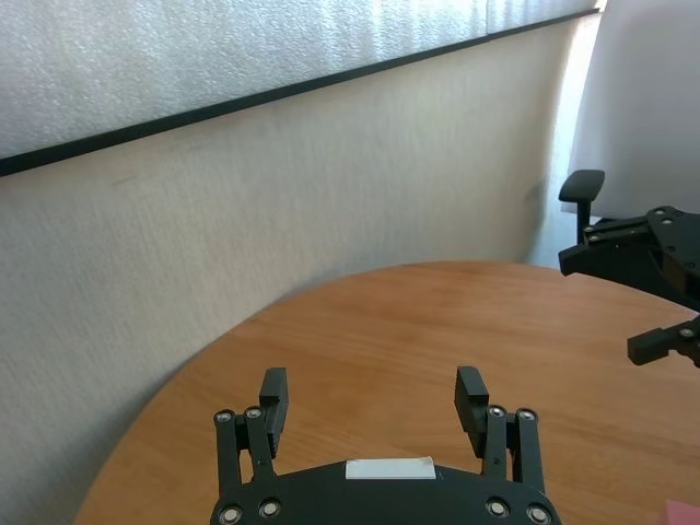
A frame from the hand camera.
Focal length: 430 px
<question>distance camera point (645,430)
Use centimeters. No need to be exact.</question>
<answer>about 32 centimeters</answer>
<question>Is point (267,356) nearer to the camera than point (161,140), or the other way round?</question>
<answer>point (161,140)</answer>
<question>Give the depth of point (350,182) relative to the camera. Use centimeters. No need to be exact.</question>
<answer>about 61 centimeters</answer>
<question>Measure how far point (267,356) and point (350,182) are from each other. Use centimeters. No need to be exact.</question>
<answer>about 28 centimeters</answer>
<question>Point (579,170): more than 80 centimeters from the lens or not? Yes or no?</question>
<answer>yes</answer>
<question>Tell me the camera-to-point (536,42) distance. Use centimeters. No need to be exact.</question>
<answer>about 97 centimeters</answer>
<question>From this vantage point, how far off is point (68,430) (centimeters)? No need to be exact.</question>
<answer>about 40 centimeters</answer>
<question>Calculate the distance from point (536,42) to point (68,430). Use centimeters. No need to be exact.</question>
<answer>about 112 centimeters</answer>
